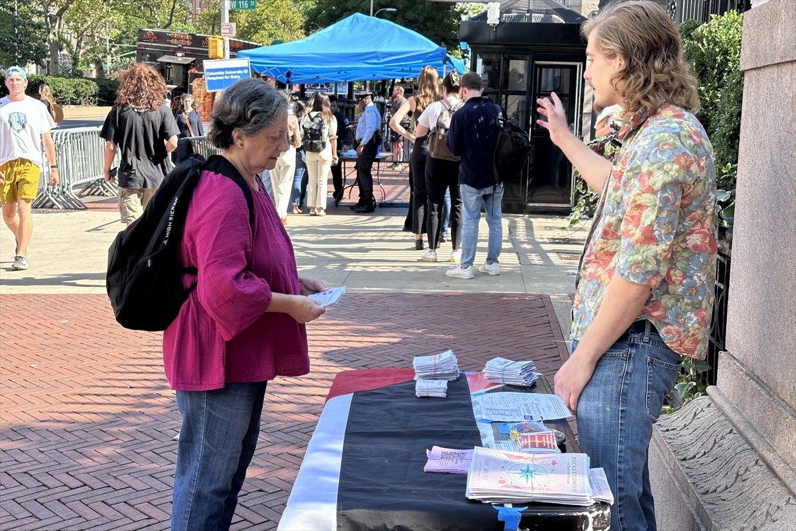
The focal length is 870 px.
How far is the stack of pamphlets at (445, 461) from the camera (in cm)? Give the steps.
Edges: (426, 454), (471, 459)
Physical size: about 13.2 cm
Size in pixels = sqrt((471 - 426)^2 + (459 - 454)^2) = 45 px
Depth = focal length * physical size / size in pixels = 870 * 13.2 / 45 = 255.2 cm
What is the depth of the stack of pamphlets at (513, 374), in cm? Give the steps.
Edges: (482, 370), (537, 375)
Physical size: about 21.6 cm
Size in pixels = sqrt((537 - 482)^2 + (375 - 370)^2) = 55 px
Depth = focal length * physical size / size in pixels = 870 * 21.6 / 55 = 341.7 cm
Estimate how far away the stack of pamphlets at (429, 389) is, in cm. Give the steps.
Edges: (415, 388), (447, 388)
Physical size: about 11.9 cm
Size in pixels = 447 - 415 = 32 px
Depth = focal length * physical size / size in pixels = 870 * 11.9 / 32 = 323.5 cm
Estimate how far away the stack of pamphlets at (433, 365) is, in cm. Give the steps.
Edges: (412, 366), (458, 366)
Physical size: about 17.9 cm
Size in pixels = 458 - 412 = 46 px
Depth = focal length * physical size / size in pixels = 870 * 17.9 / 46 = 338.5 cm
